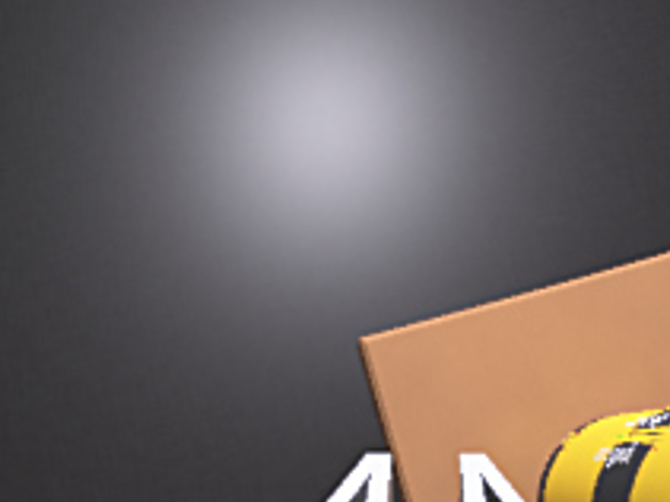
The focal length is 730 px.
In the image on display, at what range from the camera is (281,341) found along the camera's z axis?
89.2 centimetres

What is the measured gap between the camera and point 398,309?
2.970 feet

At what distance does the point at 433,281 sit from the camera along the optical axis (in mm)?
915

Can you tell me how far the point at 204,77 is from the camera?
0.983m
